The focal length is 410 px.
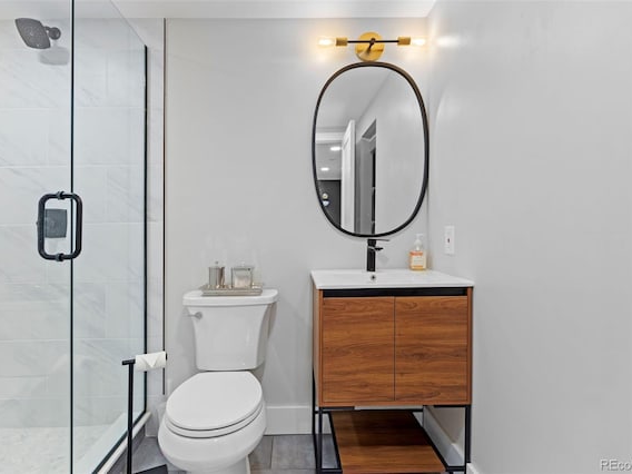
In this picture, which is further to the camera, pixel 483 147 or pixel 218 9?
pixel 218 9

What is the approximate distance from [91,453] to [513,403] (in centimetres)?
164

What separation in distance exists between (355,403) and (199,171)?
1.41 m

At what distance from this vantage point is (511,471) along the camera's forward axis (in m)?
1.35

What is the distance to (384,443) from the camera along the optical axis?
6.33 feet

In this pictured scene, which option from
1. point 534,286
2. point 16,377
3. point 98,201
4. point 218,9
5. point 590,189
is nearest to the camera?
point 590,189

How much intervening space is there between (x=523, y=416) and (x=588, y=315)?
471 mm

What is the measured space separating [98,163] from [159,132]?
0.51 metres

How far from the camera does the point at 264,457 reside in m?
1.98

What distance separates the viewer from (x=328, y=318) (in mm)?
1627

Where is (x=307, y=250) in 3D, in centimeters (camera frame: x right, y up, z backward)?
(-5, -8, -224)

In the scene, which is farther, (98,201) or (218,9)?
(218,9)

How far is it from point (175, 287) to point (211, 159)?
0.72 m

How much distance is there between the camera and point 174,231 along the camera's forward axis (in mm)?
2217

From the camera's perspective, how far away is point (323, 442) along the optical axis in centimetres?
212

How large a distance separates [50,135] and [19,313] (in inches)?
26.4

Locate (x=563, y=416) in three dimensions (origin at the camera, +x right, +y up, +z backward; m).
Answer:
(0.66, -0.48, -1.09)

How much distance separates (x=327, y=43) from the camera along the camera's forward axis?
218cm

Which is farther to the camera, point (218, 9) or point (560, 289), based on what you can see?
point (218, 9)

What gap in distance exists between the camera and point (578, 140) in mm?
1024

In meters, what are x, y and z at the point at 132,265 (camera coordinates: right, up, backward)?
(-0.94, -0.15, -2.09)

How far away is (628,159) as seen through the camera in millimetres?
878

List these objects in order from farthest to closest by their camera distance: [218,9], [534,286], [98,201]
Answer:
[218,9], [98,201], [534,286]
